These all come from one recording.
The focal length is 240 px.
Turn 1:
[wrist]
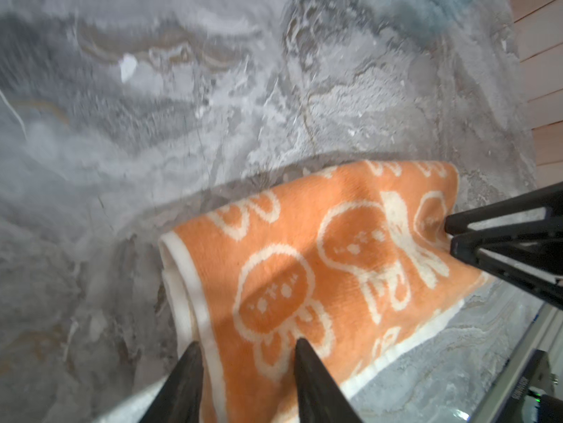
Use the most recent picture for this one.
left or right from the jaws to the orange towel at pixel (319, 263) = right
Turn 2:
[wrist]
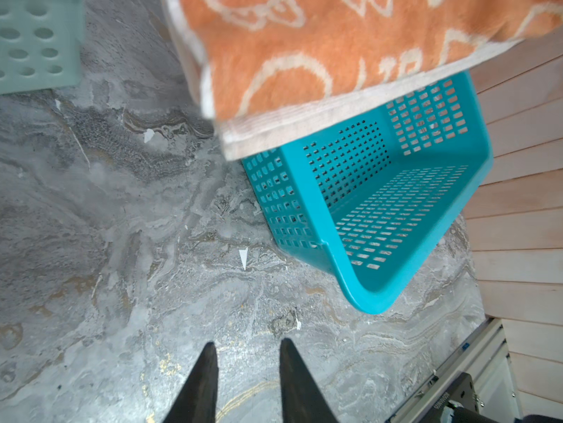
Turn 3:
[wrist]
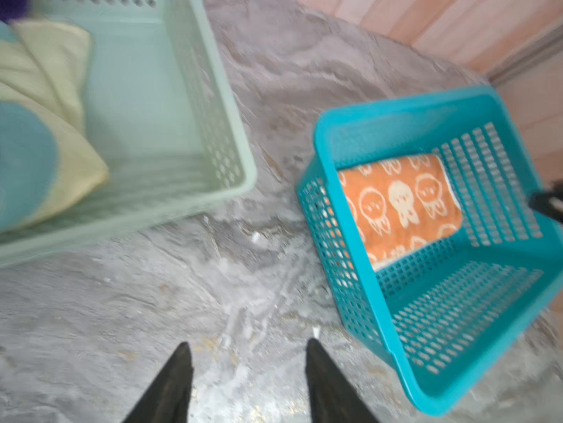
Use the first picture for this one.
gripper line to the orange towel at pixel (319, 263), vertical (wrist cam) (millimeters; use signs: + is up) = +11
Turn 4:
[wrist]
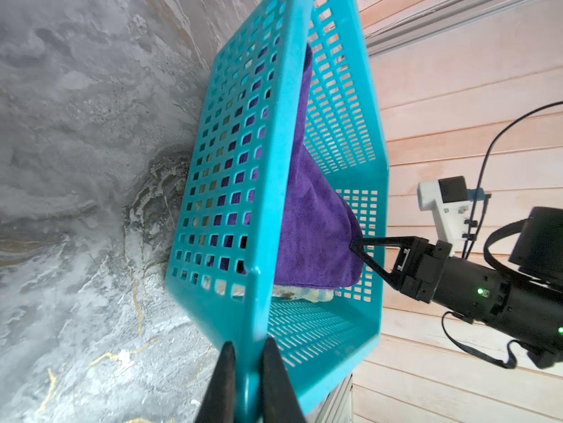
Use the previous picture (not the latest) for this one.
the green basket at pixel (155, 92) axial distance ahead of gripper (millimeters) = 250
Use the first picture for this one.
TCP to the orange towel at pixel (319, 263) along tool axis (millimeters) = 40
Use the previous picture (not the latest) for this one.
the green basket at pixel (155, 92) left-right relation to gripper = left
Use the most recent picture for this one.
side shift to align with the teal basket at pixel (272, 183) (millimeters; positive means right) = +11
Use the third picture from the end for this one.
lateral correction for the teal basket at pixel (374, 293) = right
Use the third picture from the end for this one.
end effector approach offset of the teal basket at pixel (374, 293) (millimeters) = 57
